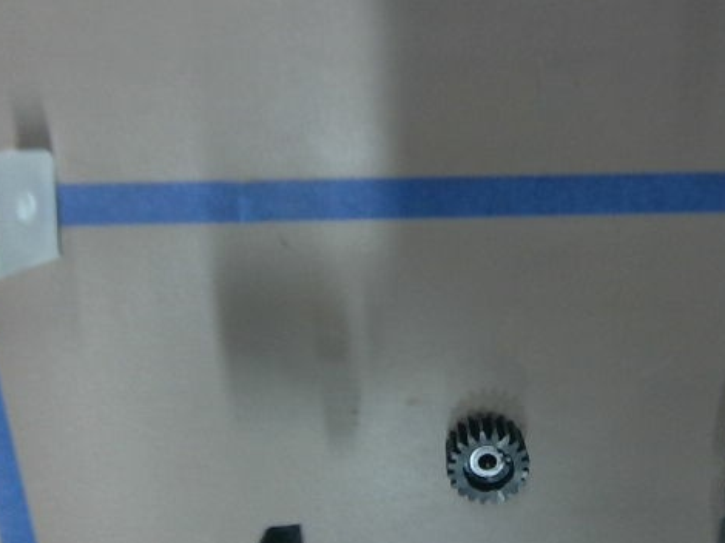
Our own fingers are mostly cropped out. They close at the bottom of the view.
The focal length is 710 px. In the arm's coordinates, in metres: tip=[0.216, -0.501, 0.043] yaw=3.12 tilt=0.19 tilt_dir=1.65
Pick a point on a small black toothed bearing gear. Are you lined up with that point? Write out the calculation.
Small black toothed bearing gear: at (486, 448)
Where the gripper would land: (493, 453)
Error right in the image: about -0.002 m
Error up in the image: about 0.001 m
Image right, in the arm's axes = (cos(yaw), sin(yaw)) = (cos(3.12), sin(3.12)) = (-1.000, 0.022)
Image up, in the arm's axes = (-sin(yaw), cos(yaw)) = (-0.022, -1.000)
Move = error right * image right + error up * image up = -0.002 * (-1.000, 0.022) + 0.001 * (-0.022, -1.000) = (0.002, -0.001) m
Target = tip + move = (0.216, -0.501) + (0.002, -0.001) = (0.218, -0.502) m
Distance to move = sqrt(0.002^2 + (-0.001)^2) = 0.002 m
Lined up (within 0.02 m)? 0.002 < 0.02, so yes
